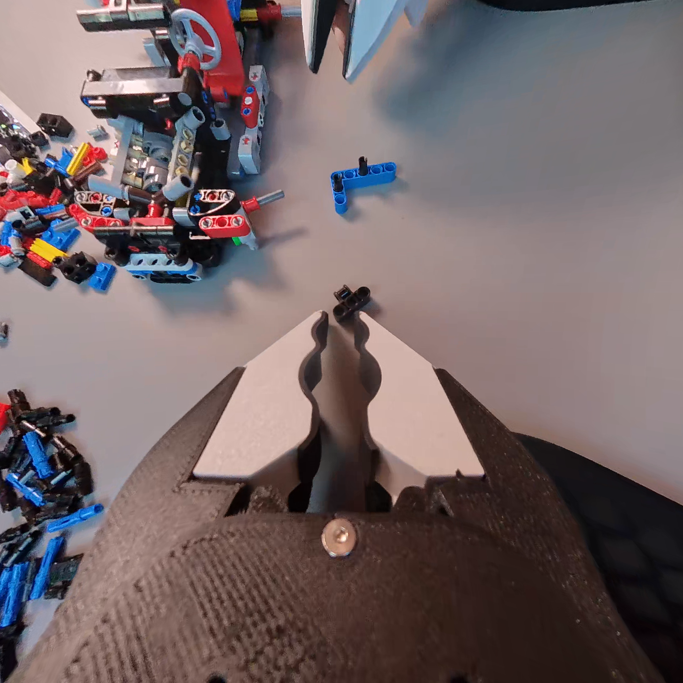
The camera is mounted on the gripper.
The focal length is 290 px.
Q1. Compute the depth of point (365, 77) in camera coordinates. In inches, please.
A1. approximately 7.7 inches

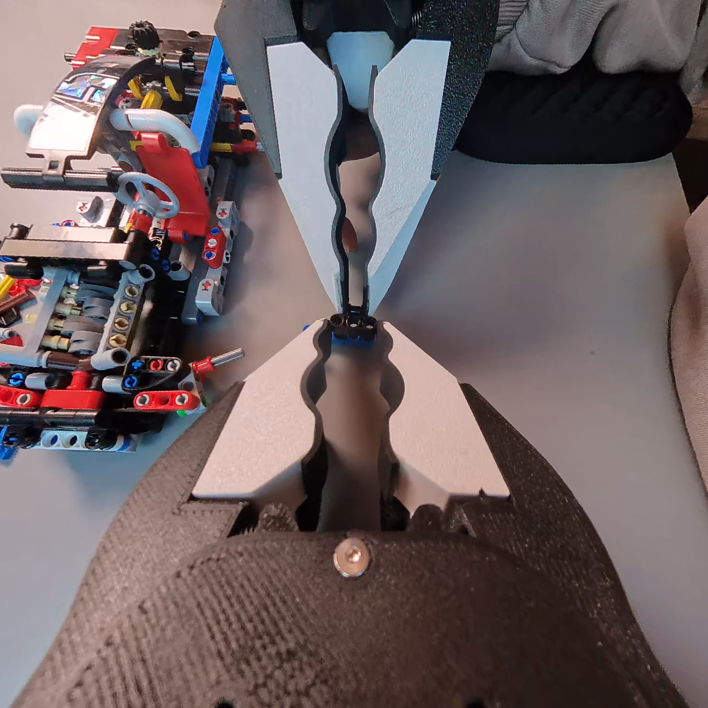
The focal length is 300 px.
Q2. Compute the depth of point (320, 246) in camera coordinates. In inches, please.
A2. approximately 5.2 inches

